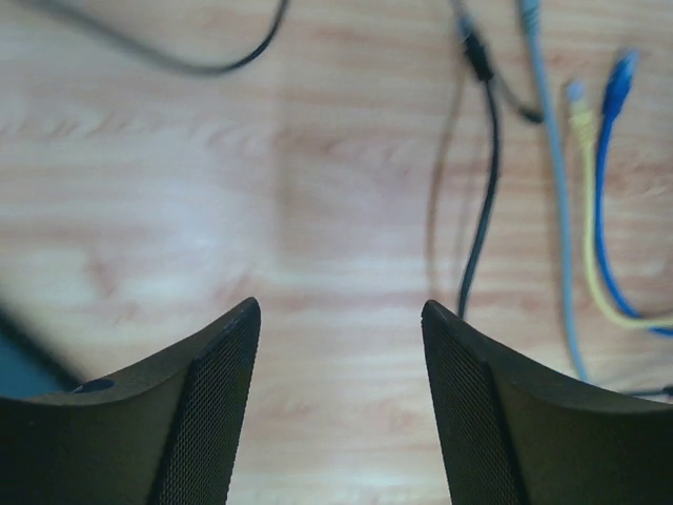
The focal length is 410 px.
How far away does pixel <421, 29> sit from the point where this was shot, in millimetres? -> It's about 257 mm away.
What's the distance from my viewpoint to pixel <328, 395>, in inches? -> Its depth is about 12.7 in.
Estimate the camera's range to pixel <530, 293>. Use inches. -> It's roughly 12.8 in from the lens.
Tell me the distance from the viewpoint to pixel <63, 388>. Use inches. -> Close to 10.5 in.
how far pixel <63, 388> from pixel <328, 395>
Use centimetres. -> The distance is about 18.3 cm.
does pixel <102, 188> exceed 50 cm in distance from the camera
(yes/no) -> no
